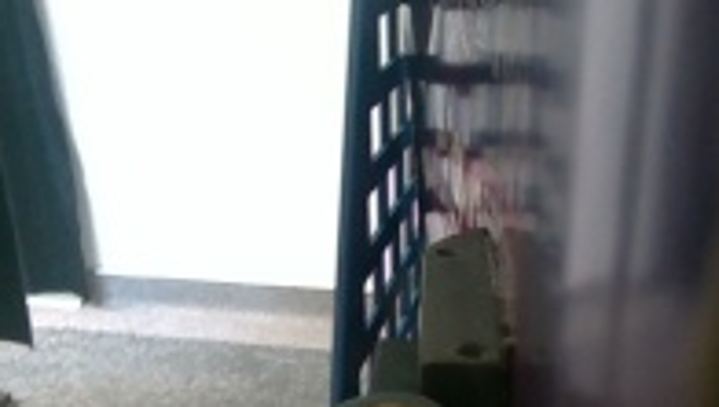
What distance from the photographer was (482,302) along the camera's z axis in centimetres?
10.0

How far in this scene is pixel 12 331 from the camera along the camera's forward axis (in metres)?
1.442

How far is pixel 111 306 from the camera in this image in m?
1.951

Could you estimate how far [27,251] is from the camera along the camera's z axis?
1812 mm

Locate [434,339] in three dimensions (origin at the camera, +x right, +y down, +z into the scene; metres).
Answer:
(0.009, 0.016, 0.093)

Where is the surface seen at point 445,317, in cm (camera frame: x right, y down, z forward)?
(1.1, 1.4, 9.7)

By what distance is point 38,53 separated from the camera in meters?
1.746

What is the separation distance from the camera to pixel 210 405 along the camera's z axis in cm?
152.5

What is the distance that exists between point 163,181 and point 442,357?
1.797 m

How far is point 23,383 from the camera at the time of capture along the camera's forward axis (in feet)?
5.375

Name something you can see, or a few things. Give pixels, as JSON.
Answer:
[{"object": "blurred book", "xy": [654, 265]}]

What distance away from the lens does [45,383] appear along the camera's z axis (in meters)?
1.635

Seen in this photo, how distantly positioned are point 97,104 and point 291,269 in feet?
1.785

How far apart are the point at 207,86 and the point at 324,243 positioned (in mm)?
412
